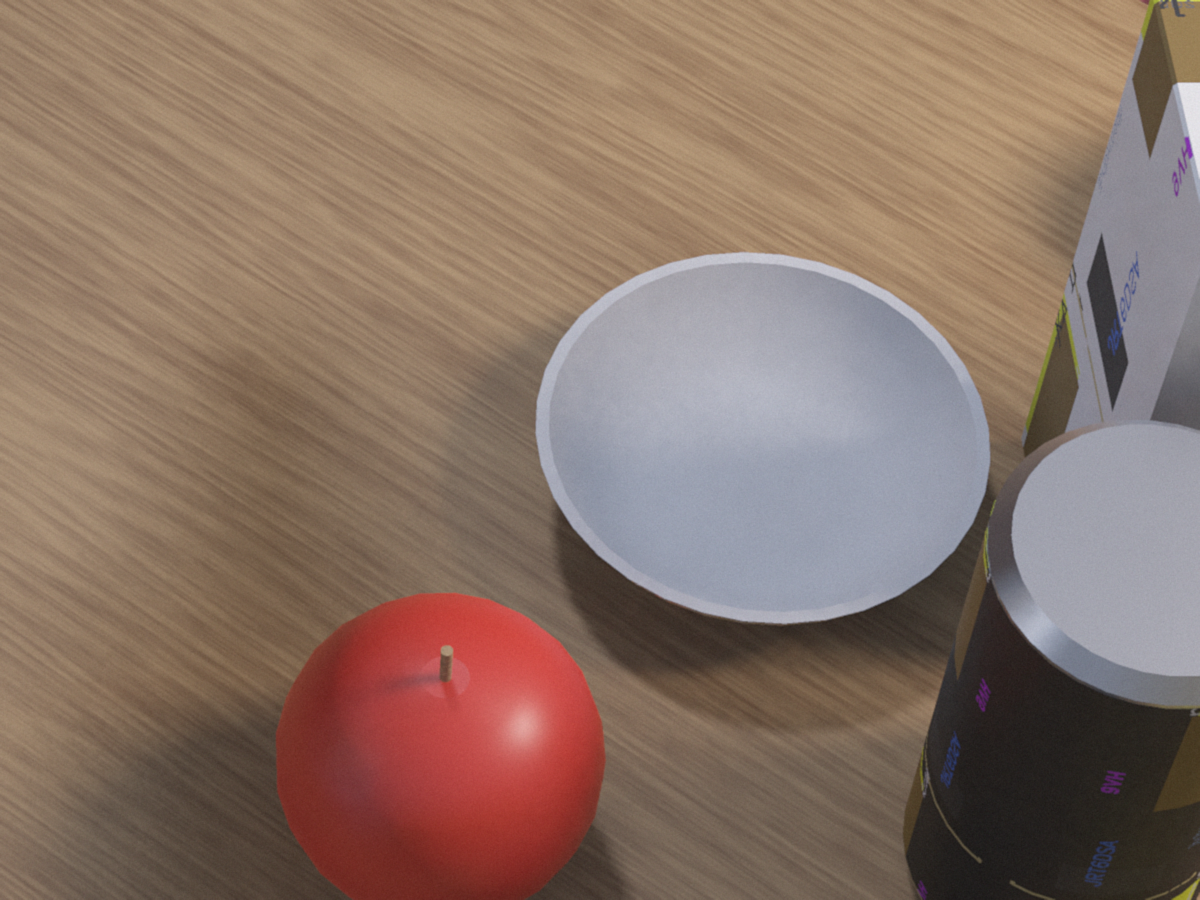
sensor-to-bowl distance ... 795 mm
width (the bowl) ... 104 mm
